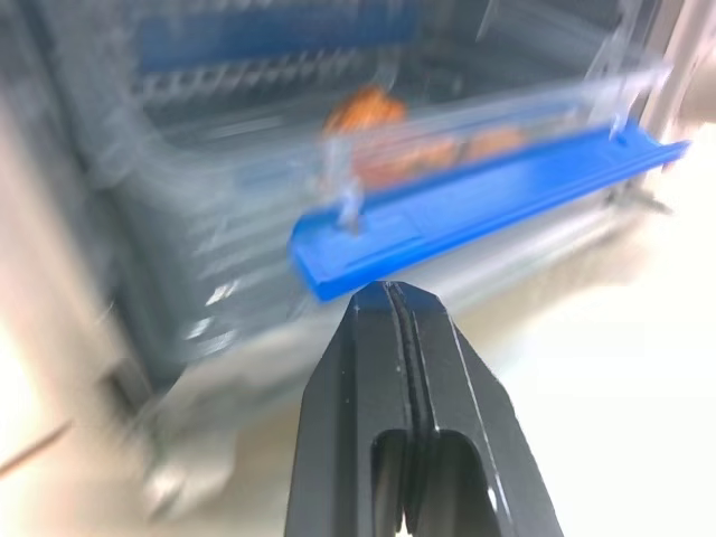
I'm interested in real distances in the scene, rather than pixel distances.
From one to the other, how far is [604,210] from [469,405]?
0.203 metres

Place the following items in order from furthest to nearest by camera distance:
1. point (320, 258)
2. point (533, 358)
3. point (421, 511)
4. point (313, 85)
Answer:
point (313, 85) > point (533, 358) > point (320, 258) > point (421, 511)

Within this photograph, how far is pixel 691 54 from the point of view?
204 millimetres

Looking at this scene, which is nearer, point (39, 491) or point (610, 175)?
point (39, 491)

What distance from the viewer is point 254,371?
151 mm

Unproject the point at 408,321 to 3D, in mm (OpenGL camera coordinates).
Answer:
(9, -9, -76)

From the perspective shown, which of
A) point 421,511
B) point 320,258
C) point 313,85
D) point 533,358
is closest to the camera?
point 421,511

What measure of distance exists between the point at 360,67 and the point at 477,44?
0.083 metres

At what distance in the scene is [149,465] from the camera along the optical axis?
13.4 cm

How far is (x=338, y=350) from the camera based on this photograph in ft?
0.246

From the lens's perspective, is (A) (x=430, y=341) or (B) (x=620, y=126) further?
(B) (x=620, y=126)

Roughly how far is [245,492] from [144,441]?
0.115 feet

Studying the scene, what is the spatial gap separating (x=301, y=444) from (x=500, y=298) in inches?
6.34

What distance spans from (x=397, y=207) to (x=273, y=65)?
0.677ft

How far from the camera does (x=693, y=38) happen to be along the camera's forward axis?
20.1 centimetres

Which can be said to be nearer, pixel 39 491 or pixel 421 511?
pixel 421 511

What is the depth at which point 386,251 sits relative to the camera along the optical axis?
0.434 feet

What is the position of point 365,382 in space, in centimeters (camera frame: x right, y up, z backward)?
(0.1, -1.6, -6.4)

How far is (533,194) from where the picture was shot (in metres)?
0.168

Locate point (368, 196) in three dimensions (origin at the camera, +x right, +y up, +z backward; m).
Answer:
(0.003, 0.024, -0.146)

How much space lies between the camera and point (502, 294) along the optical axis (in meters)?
0.205

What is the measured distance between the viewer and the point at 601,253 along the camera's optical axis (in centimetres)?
23.1
